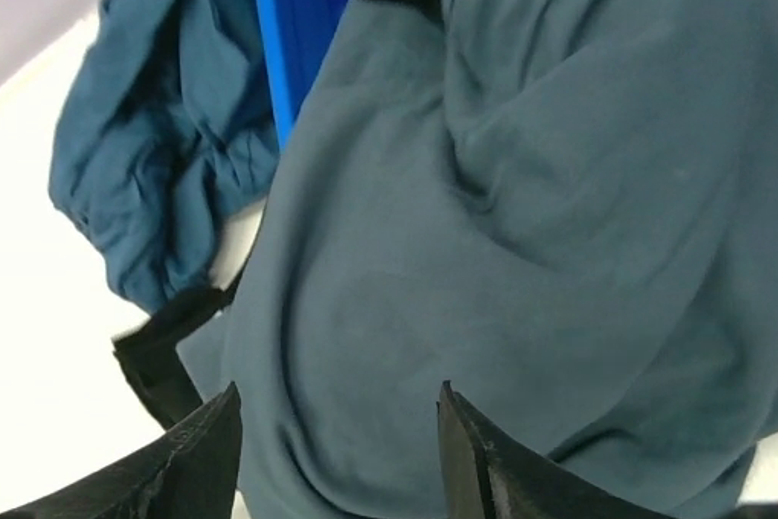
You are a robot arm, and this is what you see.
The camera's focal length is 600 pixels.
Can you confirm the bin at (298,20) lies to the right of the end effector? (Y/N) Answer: N.
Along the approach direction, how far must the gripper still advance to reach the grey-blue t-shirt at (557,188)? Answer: Approximately 3.3 in.
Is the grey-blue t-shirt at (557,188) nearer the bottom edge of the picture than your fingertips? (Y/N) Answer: N.
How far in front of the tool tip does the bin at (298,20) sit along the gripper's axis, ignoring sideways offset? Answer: Approximately 9.7 in.
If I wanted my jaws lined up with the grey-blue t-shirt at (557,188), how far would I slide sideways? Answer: Right: 2.9 in.
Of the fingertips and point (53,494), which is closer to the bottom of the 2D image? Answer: Point (53,494).
